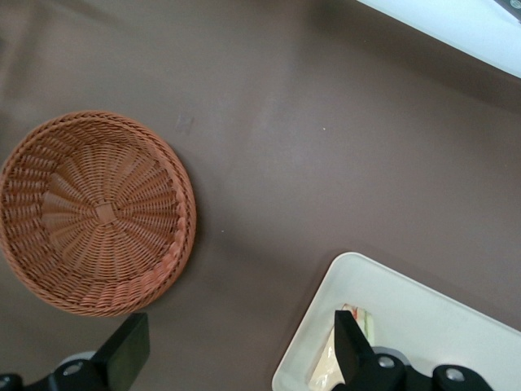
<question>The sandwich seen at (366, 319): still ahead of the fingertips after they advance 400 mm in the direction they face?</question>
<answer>no</answer>
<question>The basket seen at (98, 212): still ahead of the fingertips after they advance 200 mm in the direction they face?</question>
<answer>yes</answer>
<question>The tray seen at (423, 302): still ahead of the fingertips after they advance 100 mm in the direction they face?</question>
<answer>yes</answer>
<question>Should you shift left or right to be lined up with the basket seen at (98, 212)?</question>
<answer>Going by the photo, left.</answer>
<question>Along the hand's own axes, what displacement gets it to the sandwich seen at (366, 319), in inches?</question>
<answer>Move 6.9 in right, 7.3 in down and 11.8 in forward.</answer>
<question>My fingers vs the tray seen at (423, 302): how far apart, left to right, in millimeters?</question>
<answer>Something like 265 mm right.</answer>
